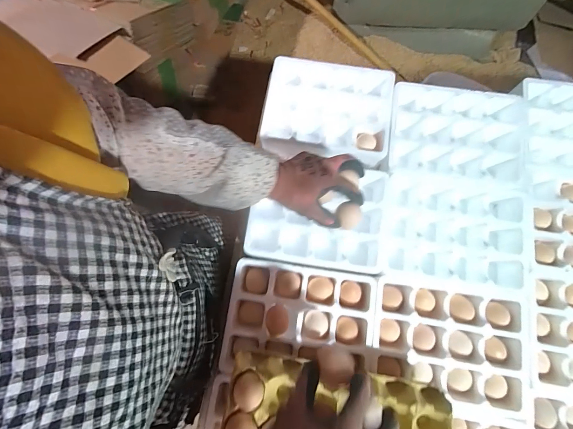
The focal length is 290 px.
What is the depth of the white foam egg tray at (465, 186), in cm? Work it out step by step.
Endpoints: (458, 89), (458, 281)
Real size ≈ 36.3 cm
Size in the image = 281 − 89 = 192 px
Depth = focal length × real size ÷ size in the image = 290 × 36.3 ÷ 192 = 54.8 cm
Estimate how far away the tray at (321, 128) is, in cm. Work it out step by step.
Endpoints: (338, 64), (311, 266)
Real size ≈ 39.4 cm
Size in the image = √((338 − 311)² + (266 − 64)²) = 204 px
Depth = focal length × real size ÷ size in the image = 290 × 39.4 ÷ 204 = 56.0 cm
